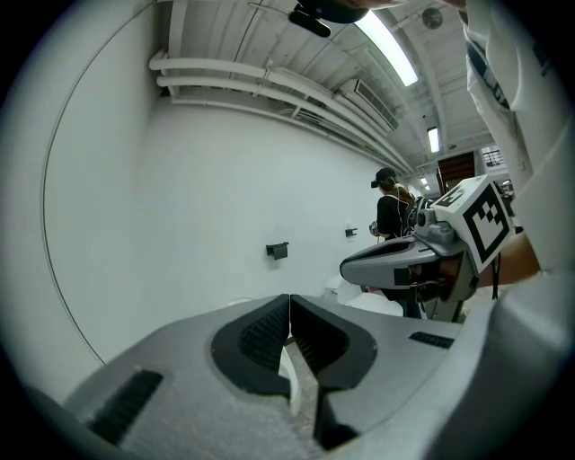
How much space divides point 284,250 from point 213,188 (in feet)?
2.640

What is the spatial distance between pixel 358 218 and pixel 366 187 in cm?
74.2

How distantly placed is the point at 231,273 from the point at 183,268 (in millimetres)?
377

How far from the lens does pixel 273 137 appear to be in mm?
1356

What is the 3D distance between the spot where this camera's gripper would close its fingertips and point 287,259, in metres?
1.234

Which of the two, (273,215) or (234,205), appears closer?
(234,205)

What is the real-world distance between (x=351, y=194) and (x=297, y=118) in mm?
1344

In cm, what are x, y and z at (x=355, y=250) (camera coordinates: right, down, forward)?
(103.5, 32.2, 189.3)

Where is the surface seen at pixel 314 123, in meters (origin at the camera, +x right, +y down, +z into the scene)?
(0.396, -1.493, 1.627)

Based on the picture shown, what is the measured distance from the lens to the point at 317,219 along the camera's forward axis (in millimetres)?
1553

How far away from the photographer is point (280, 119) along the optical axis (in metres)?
1.433

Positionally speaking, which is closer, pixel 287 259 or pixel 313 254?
pixel 287 259

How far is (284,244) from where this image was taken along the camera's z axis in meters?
1.186

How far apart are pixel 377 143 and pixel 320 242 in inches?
91.05

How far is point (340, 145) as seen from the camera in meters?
1.980

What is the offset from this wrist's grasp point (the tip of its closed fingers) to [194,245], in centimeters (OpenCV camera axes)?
(-71.0, 7.7, 81.8)

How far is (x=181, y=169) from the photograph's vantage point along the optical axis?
2.948 feet

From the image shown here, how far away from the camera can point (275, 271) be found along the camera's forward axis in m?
1.242

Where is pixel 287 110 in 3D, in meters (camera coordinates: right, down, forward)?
(0.023, -1.427, 1.328)

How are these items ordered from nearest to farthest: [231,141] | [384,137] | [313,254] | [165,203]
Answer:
1. [165,203]
2. [231,141]
3. [313,254]
4. [384,137]

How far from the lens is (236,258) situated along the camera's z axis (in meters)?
1.081

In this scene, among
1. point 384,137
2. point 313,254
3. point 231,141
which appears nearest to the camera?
point 231,141

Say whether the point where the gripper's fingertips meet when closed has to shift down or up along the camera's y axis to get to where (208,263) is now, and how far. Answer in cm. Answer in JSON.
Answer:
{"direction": "down", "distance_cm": 22.2}

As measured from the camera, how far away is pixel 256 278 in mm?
1147

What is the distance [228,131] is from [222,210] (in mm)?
809

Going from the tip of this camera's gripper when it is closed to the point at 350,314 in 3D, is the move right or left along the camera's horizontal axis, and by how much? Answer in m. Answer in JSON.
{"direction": "right", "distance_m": 0.033}

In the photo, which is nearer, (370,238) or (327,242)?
(327,242)
